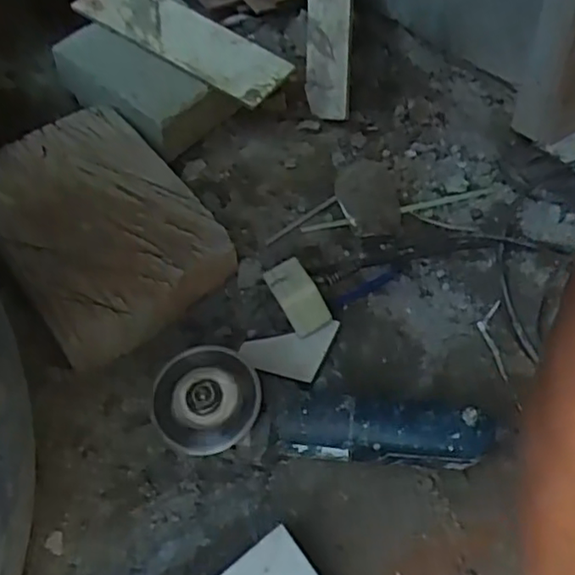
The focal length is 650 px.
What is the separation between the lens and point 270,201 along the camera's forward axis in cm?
81.3

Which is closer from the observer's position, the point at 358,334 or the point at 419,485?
the point at 419,485

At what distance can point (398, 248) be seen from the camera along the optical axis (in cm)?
75.2

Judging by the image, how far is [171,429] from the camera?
547 millimetres

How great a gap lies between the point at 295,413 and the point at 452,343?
0.662 ft

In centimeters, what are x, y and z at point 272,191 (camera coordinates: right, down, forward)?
(-1.9, -12.3, 82.6)

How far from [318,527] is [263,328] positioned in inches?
8.73

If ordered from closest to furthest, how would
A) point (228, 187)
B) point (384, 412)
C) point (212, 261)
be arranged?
1. point (384, 412)
2. point (212, 261)
3. point (228, 187)

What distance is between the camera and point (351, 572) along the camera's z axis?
0.550 meters

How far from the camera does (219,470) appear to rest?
0.606m

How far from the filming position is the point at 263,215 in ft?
2.627

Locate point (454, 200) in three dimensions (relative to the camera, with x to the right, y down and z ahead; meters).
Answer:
(0.202, -0.105, 0.783)

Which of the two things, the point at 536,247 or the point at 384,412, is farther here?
the point at 536,247

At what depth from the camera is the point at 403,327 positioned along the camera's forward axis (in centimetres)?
68.8

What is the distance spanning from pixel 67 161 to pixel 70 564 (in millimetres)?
450

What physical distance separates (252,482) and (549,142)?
49.2cm

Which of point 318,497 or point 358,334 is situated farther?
point 358,334

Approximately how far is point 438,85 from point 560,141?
0.649 ft

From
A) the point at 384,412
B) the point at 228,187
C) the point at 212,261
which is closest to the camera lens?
the point at 384,412

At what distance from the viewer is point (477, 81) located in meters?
0.783

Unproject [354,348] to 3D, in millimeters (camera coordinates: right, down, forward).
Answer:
(70, 64, 681)

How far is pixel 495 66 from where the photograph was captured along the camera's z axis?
2.408 ft

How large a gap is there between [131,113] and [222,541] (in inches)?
20.64
